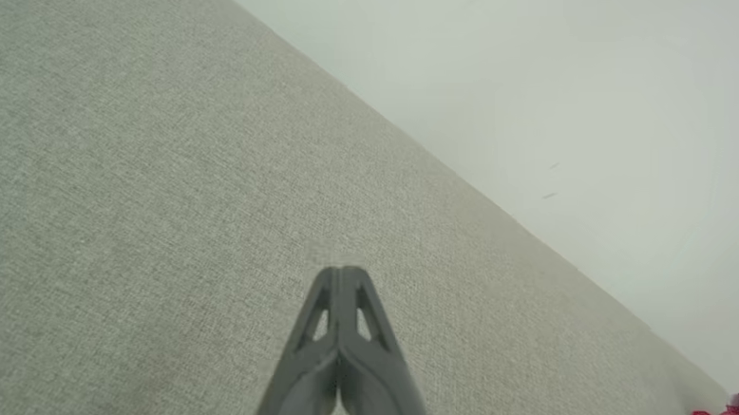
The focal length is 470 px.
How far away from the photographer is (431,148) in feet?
2.124

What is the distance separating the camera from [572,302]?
1.358ft

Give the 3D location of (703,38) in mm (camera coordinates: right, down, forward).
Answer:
(376, -191, 549)

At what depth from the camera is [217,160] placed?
0.760 feet

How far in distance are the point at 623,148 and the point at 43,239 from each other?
0.657m

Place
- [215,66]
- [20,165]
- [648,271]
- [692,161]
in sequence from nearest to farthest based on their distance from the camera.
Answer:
[20,165]
[215,66]
[692,161]
[648,271]

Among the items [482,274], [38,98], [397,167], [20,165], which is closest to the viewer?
[20,165]

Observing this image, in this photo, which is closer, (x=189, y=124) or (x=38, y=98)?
(x=38, y=98)

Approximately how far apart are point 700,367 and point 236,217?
0.948 meters

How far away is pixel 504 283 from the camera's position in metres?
0.343

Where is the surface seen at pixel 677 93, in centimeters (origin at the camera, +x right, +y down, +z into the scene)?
(36.9, -13.7, 58.4)

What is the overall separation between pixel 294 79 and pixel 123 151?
0.584ft

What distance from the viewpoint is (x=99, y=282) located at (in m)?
0.159

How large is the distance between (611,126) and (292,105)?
1.524ft

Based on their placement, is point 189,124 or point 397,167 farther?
point 397,167

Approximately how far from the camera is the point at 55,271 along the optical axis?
15.2cm

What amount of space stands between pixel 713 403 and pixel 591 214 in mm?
273

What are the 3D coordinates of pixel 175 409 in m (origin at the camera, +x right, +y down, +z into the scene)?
(-0.067, 0.070, 0.150)

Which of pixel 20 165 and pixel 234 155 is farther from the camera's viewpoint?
pixel 234 155

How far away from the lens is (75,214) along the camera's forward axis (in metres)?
0.169

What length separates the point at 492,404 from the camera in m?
0.247

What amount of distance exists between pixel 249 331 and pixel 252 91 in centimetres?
17.1

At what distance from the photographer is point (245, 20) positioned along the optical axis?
1.268 ft
